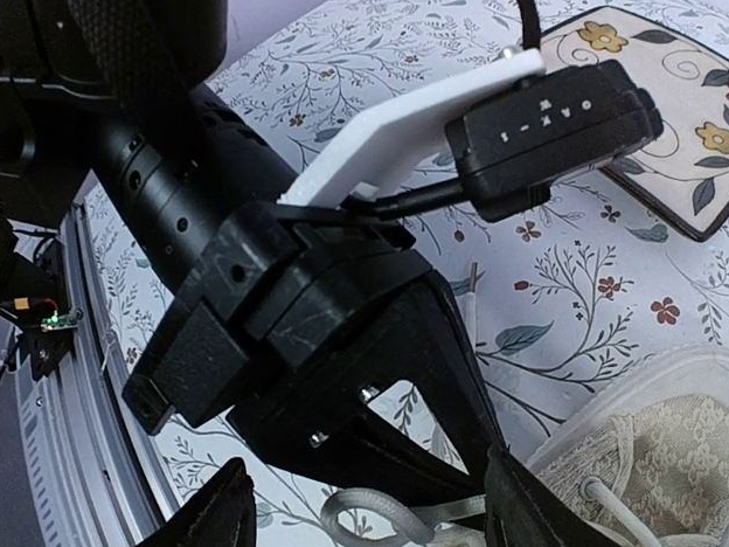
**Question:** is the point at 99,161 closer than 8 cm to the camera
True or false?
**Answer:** false

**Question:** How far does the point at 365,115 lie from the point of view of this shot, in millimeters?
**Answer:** roughly 83 mm

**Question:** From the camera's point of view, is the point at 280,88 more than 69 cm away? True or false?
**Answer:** false

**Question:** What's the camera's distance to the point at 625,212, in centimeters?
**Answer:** roughly 20.5 cm

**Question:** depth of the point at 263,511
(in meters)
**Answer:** roughly 0.187 m

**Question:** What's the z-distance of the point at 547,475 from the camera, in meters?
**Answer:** roughly 0.118 m

